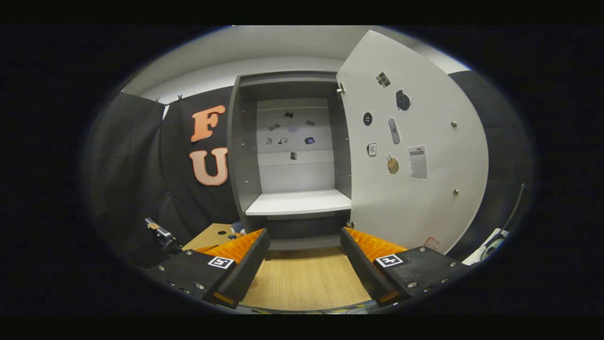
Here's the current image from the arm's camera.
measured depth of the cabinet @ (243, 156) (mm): 507
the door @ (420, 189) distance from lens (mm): 159
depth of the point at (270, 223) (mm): 754
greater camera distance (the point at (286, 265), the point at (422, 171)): point at (286, 265)
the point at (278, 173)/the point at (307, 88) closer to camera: point at (307, 88)
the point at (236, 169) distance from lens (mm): 439
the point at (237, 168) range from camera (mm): 452
